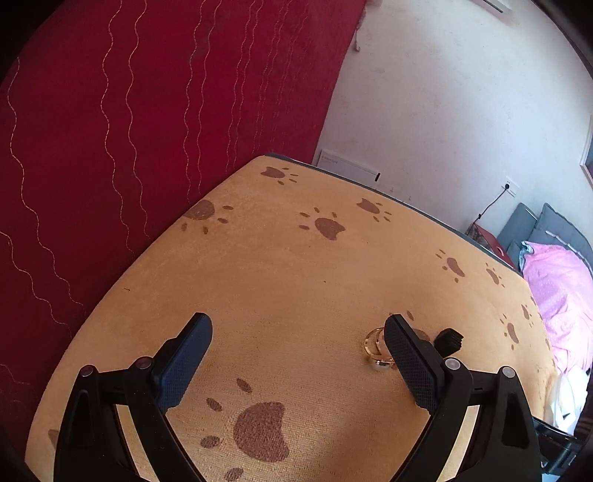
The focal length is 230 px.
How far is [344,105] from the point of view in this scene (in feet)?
3.83

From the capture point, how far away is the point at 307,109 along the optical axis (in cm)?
70.4

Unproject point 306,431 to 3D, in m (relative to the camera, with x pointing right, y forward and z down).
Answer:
(0.007, 0.117, 0.118)

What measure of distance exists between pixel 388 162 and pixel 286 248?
1354 mm

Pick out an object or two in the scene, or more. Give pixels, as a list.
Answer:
- gold ring (376, 347)

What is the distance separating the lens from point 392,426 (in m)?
0.12

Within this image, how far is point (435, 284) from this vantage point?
0.849 feet

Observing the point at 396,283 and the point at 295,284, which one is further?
the point at 396,283

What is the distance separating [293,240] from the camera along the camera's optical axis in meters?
0.25

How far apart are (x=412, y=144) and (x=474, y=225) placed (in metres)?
0.69

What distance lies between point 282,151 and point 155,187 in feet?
1.58

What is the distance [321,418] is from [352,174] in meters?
1.49

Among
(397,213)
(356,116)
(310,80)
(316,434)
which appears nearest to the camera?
(316,434)

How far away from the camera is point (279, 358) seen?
153 millimetres

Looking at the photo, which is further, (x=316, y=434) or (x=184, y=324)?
(x=184, y=324)

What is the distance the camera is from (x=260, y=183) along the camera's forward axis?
0.33m

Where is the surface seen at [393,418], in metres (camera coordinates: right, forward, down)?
(0.075, 0.131, 0.129)

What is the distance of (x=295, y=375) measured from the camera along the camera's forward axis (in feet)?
0.48
